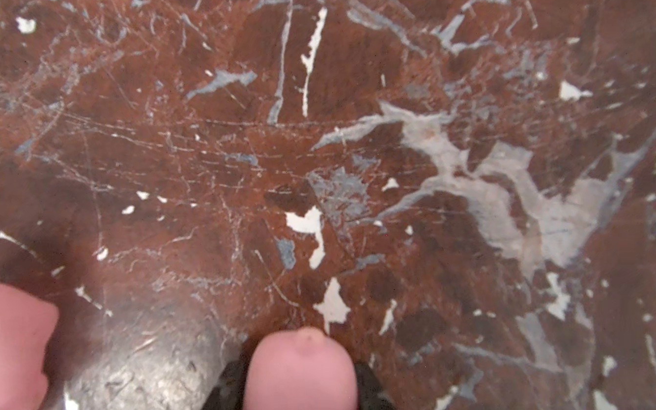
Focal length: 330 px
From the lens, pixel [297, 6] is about 102 millimeters away.
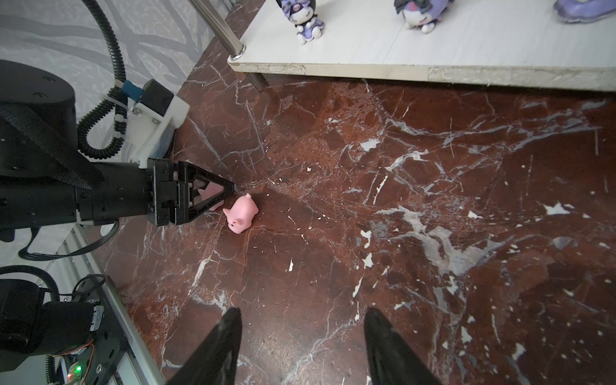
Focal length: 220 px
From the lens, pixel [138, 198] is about 234 millimeters away.
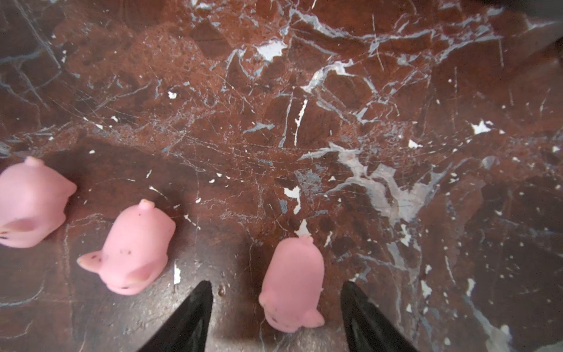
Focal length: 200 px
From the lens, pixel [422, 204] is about 131 millimeters away.
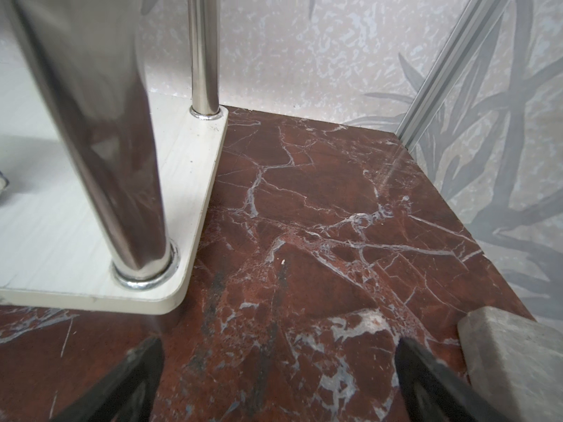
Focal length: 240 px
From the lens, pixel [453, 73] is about 397 millimeters away.
